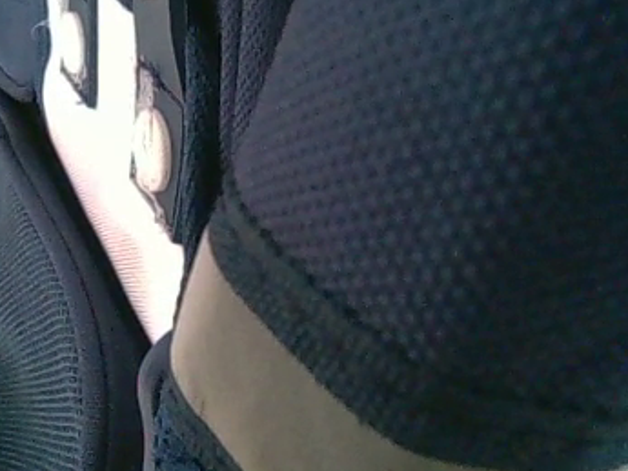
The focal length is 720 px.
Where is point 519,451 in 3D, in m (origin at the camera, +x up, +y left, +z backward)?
(-0.015, -0.014, -0.053)

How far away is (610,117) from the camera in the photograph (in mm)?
46

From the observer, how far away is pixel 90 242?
187 millimetres

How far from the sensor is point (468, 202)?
4.9cm

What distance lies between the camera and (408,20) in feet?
0.163

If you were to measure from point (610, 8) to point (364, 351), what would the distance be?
0.027 meters

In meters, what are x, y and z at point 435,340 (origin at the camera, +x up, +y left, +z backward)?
(-0.007, -0.008, -0.051)

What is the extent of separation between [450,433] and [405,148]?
0.067ft

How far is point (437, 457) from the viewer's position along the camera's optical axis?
0.176ft

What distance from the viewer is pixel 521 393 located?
5.2 cm

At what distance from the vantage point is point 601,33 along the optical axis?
0.145ft

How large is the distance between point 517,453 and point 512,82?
26 millimetres

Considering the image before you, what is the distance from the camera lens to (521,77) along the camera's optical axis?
0.046 metres

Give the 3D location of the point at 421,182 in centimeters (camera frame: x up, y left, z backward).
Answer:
(0.4, -0.7, -5.0)

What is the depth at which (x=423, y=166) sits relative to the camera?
1.97 inches
